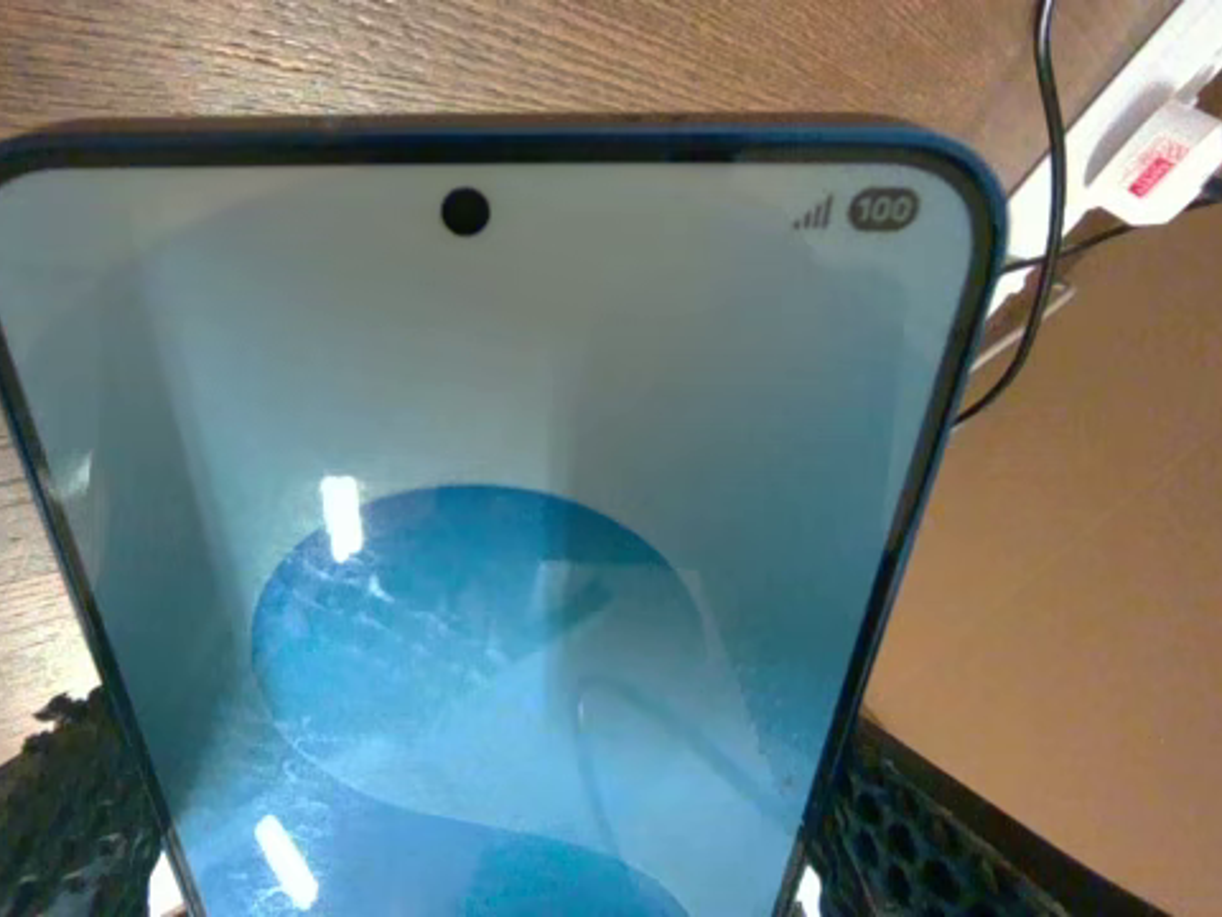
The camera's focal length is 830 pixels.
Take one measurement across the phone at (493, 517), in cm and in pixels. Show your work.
Real size ≈ 7.4 cm
Edge pixels: (44, 517), (917, 517)
Size in pixels = 917 − 44 = 873 px
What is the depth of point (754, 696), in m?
0.079
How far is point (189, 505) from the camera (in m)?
0.070
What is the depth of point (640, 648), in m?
0.076
